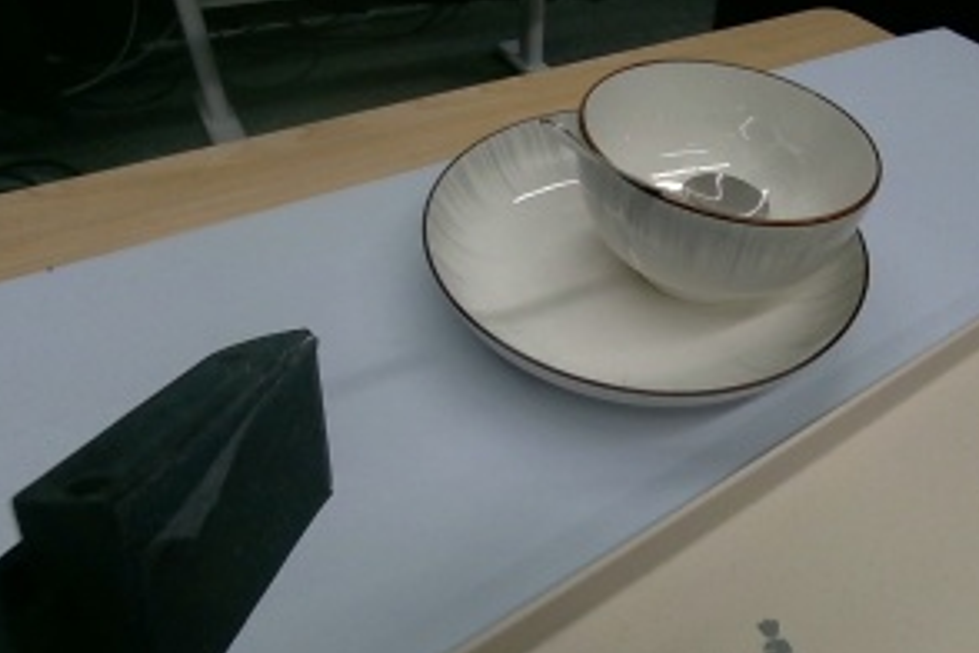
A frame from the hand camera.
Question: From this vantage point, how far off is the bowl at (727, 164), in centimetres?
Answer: around 32 centimetres

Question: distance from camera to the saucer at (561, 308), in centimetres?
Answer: around 29 centimetres

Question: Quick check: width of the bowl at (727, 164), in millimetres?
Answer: around 109 millimetres

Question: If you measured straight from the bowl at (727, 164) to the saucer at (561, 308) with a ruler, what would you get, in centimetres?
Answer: around 10 centimetres

